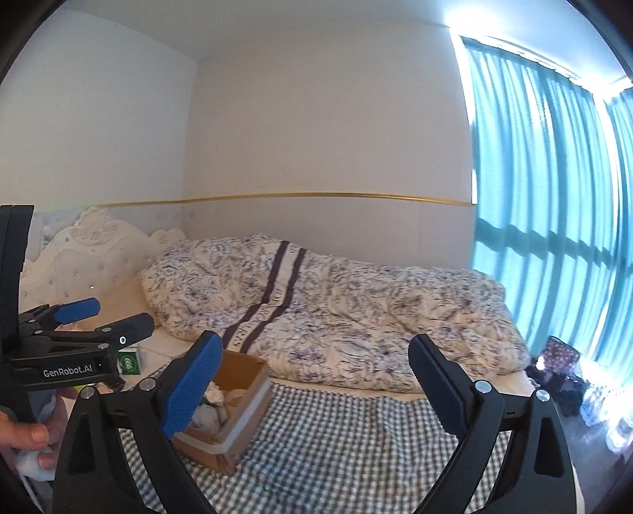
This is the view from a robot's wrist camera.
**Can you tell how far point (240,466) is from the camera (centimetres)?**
Roughly 34.9 centimetres from the viewpoint.

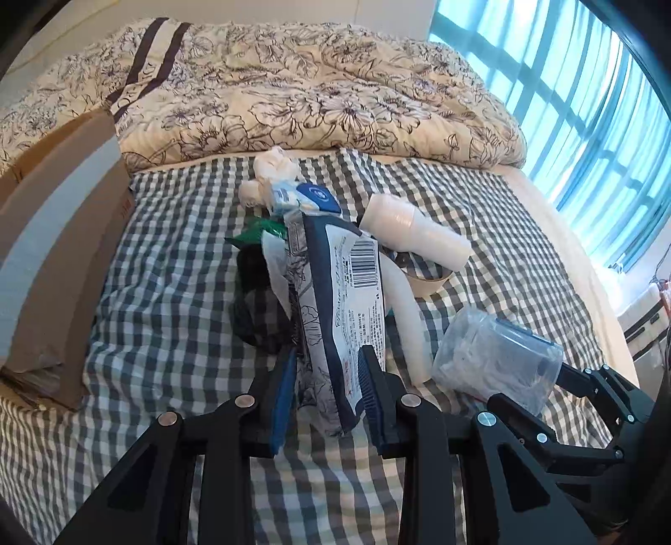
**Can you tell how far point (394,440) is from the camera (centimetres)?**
Roughly 6.3 centimetres from the viewpoint.

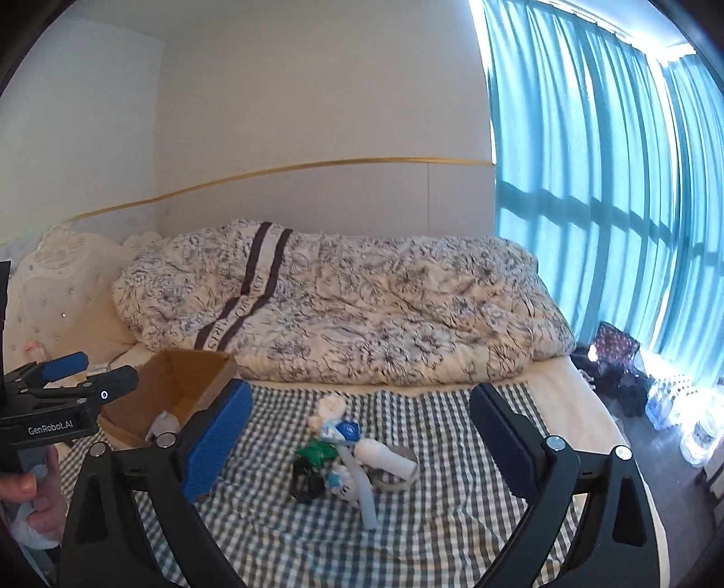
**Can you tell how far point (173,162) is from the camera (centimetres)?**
Roughly 129.0 centimetres from the viewpoint.

